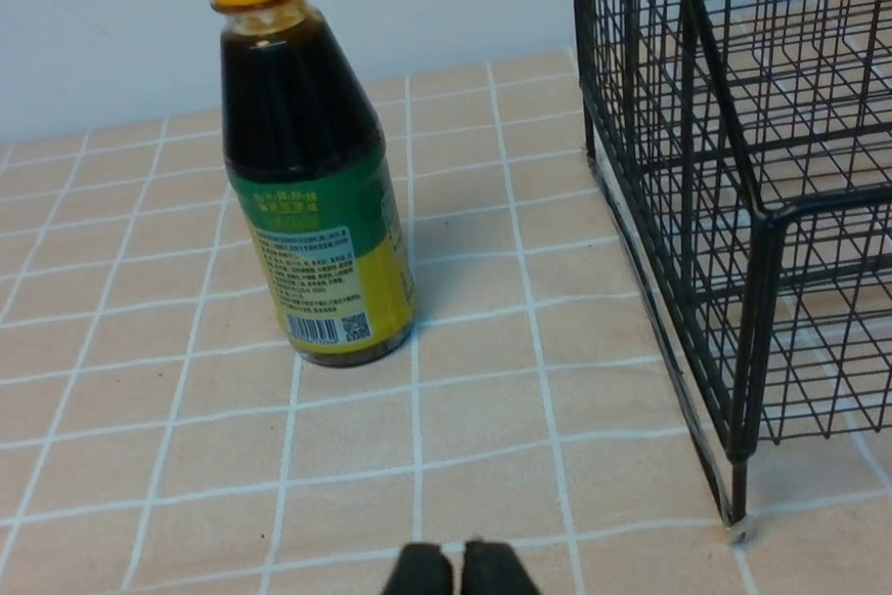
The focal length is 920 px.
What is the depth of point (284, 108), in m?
0.29
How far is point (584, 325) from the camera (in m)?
0.36
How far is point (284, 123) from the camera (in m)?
0.29
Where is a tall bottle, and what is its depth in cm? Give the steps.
Location: (303, 131)
Endpoints: (237, 192), (387, 162)
Span in pixels = sqrt((387 - 237)^2 + (192 - 162)^2) = 153 px
True span: about 5.2 cm
Depth = focal length * true span / span in pixels = 920 * 5.2 / 153 = 31.3 cm
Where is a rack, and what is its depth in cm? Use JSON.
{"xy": [839, 139], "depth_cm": 43.3}
